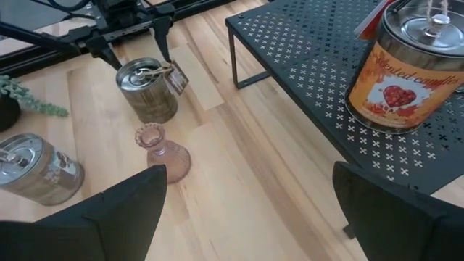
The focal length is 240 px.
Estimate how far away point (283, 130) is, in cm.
39.7
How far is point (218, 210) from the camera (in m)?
0.333
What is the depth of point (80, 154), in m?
0.403
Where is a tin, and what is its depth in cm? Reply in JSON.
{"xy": [40, 175], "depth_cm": 30.4}
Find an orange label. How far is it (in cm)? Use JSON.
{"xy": [400, 90], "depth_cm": 18.4}
